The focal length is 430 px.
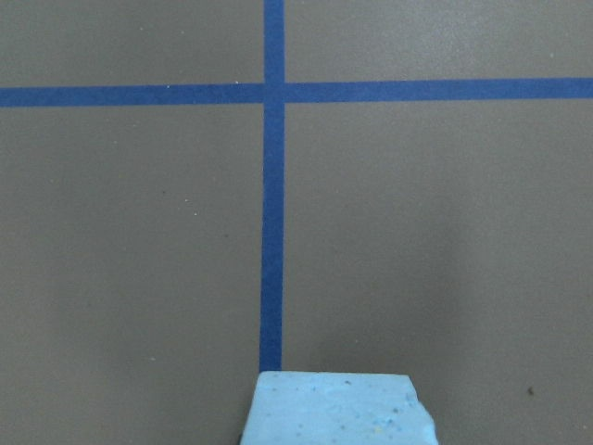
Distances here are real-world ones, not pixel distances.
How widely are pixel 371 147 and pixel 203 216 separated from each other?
3.36 inches

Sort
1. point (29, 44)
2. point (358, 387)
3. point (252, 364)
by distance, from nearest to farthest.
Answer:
point (358, 387), point (252, 364), point (29, 44)

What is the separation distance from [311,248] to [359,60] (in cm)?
9.4

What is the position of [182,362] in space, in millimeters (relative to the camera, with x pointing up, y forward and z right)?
(-65, 195, -52)

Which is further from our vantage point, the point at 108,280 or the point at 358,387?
the point at 108,280

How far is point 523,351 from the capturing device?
0.619 feet

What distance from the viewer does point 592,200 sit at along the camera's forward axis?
7.64 inches

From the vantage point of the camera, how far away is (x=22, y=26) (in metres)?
0.22

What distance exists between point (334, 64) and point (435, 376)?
152 millimetres

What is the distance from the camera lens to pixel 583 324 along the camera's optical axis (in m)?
0.19

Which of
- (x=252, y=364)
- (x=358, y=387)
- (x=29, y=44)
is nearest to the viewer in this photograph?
(x=358, y=387)

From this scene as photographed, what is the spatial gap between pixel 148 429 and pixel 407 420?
12.2cm

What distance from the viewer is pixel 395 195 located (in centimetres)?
19.9

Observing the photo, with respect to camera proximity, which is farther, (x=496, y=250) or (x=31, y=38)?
(x=31, y=38)

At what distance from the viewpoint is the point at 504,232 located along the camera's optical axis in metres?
0.20

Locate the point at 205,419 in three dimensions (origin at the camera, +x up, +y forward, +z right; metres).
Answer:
(-0.089, 0.192, -0.041)

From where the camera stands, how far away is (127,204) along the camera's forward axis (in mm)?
204

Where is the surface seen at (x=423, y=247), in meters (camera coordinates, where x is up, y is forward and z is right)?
(-0.012, 0.196, 0.058)

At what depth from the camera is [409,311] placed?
0.19 m

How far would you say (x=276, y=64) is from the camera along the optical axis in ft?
0.68

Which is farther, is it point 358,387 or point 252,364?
point 252,364

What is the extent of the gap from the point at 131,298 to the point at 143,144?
0.07 metres

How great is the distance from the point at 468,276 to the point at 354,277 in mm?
51
